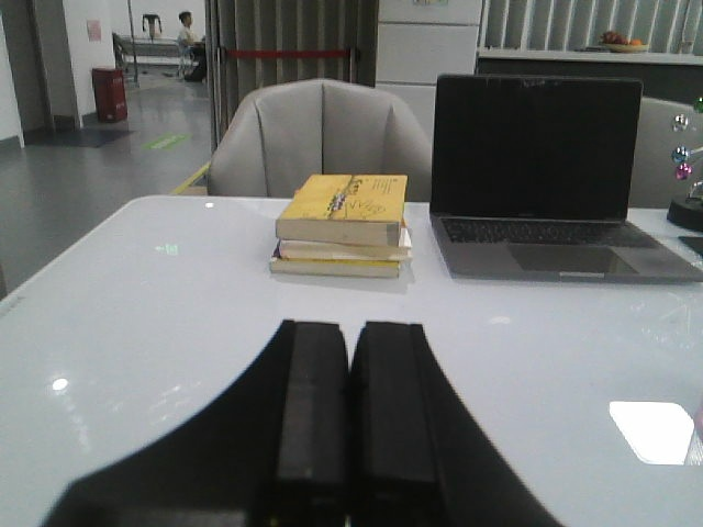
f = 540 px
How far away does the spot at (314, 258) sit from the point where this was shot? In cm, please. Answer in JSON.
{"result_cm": 63.2}
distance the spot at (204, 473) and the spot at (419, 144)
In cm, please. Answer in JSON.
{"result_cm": 108.3}
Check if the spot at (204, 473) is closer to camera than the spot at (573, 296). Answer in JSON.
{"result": true}
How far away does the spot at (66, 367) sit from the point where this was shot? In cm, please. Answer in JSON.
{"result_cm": 45.1}
